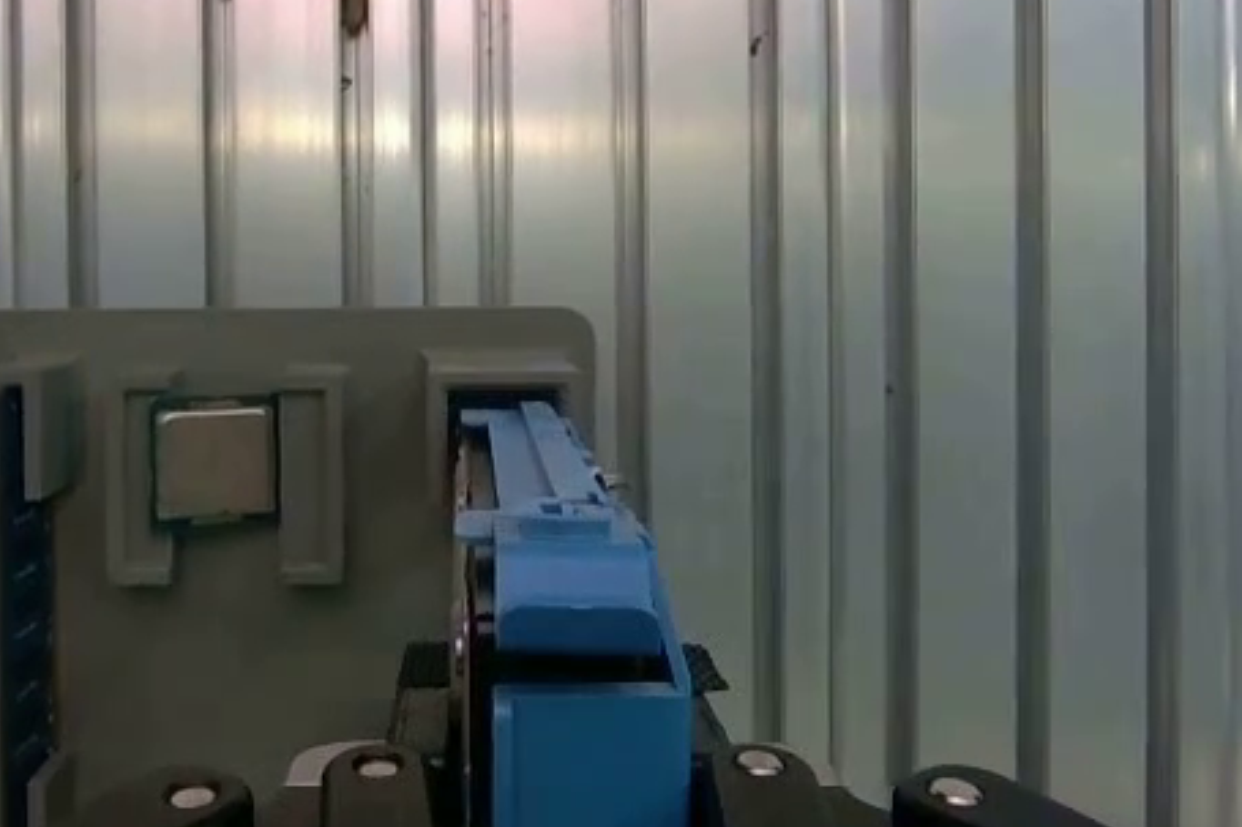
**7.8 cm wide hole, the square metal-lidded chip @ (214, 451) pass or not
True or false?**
True

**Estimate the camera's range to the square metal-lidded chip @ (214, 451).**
Somewhere near 29.9 cm.

